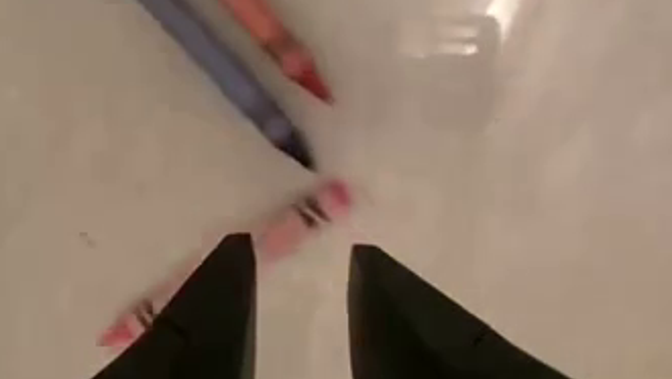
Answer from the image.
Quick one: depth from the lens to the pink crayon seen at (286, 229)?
I'd estimate 8.7 in.
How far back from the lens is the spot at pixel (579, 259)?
About 9.2 in from the camera.
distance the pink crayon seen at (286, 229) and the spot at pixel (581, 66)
I'd say 4.2 in.
